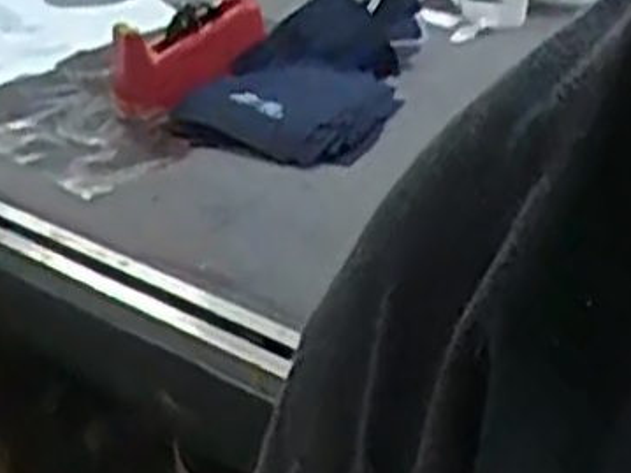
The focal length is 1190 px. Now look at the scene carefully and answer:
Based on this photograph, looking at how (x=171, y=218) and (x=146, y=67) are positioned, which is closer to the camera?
(x=171, y=218)

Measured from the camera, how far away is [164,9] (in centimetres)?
214.6

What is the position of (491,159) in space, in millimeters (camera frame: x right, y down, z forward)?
(34, -15, 232)

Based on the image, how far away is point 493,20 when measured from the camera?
1652 millimetres

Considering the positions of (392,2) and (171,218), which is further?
(392,2)

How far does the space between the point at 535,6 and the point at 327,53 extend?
1.104 ft

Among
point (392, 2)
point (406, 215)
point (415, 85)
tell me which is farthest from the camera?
point (392, 2)

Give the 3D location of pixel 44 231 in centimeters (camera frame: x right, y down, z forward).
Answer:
(-26.9, -0.5, 118.7)

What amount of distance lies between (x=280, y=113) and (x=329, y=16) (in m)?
0.27

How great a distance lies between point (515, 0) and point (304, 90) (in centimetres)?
42.2

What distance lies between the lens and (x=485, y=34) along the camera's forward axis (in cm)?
161.4

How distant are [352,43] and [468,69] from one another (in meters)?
0.15

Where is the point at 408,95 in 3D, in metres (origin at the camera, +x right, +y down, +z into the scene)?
(0.114, -0.172, 1.458)

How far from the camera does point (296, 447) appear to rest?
27.3 cm

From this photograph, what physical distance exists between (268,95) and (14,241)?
388mm

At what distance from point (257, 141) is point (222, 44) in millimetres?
206

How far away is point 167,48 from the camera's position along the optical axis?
1.45 metres

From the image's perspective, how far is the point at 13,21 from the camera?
6.052ft

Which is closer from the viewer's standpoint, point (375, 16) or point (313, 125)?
point (313, 125)

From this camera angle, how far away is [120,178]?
52.27 inches

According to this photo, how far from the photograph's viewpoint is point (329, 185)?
129.8cm

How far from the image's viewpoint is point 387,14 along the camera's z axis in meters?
1.62

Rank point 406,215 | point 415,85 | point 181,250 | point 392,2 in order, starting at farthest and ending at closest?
point 392,2
point 415,85
point 181,250
point 406,215
